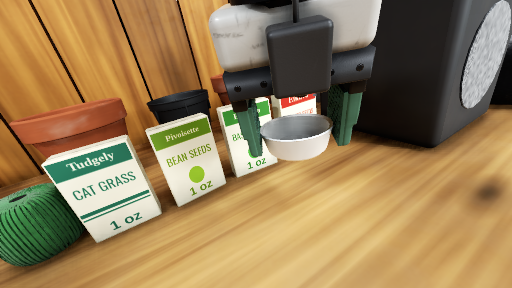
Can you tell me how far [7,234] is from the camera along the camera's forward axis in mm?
196

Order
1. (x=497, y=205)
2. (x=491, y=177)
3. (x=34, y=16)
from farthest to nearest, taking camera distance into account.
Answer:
(x=34, y=16) → (x=491, y=177) → (x=497, y=205)

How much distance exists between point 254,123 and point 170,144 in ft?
0.440

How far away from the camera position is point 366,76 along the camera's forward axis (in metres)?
0.126

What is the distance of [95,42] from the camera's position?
457 millimetres

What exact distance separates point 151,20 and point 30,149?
418 millimetres

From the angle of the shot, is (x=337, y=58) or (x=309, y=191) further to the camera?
(x=309, y=191)

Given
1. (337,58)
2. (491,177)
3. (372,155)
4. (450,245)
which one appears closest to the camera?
(337,58)

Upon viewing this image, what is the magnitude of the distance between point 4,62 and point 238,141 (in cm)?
52.5

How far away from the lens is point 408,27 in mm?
259

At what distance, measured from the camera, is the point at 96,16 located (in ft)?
1.463

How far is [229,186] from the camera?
29.4cm

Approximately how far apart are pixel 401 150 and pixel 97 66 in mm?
658

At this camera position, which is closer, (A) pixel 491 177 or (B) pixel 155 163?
(A) pixel 491 177

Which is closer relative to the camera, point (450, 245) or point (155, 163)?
point (450, 245)

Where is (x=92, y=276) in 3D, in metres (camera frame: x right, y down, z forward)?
(-0.162, 0.132, 0.195)

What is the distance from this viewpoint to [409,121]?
296mm

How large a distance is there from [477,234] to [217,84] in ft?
1.446

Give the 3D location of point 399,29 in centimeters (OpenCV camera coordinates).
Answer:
(19.6, -15.7, 26.8)

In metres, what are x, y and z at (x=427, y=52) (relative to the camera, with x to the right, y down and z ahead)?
(0.220, -0.117, 0.251)

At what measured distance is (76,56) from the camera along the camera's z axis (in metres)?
0.448

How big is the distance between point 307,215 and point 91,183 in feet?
0.786

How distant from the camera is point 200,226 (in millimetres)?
231
